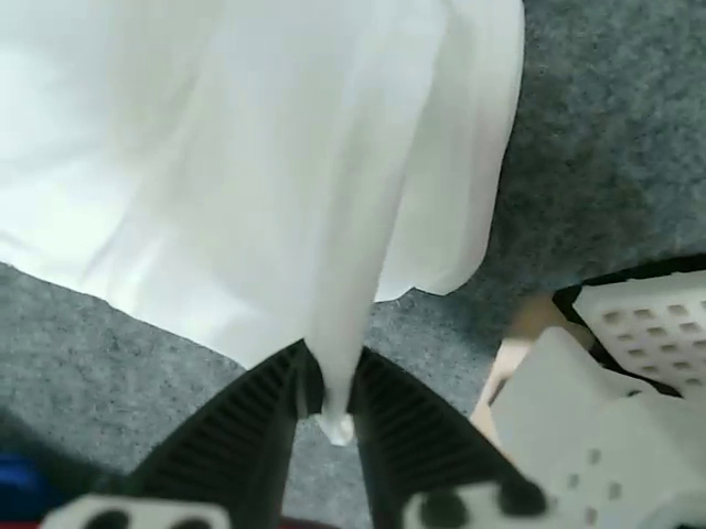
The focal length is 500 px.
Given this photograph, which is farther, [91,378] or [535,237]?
[91,378]

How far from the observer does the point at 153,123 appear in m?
0.168

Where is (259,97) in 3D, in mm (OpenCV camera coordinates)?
(-30, -55, 163)

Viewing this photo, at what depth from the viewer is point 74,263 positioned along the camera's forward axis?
0.610 ft

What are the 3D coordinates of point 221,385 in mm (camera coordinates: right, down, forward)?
(-56, 51, 213)

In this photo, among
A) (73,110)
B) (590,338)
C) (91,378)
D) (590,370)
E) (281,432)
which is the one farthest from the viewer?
(91,378)

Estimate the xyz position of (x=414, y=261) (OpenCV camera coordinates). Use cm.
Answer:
(2.2, -0.1, 17.5)

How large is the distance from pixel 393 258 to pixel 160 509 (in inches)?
4.59

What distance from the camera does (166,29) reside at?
0.518ft

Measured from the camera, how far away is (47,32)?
6.25 inches

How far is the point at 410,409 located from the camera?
0.101m

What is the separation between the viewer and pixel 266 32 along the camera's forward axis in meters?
0.157

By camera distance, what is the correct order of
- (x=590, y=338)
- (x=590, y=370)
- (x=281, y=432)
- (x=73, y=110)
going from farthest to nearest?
1. (x=590, y=338)
2. (x=73, y=110)
3. (x=590, y=370)
4. (x=281, y=432)

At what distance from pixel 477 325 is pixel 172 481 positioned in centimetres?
13.9

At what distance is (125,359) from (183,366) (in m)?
0.025

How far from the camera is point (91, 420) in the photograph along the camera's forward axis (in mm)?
225

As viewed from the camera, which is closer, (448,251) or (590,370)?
(590,370)

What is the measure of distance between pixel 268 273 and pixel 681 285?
0.144m

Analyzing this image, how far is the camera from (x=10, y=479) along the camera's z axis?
8.20 inches

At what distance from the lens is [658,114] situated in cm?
16.5

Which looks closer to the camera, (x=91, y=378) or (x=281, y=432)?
(x=281, y=432)

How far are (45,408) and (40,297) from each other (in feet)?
0.183

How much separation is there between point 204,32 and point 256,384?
114mm
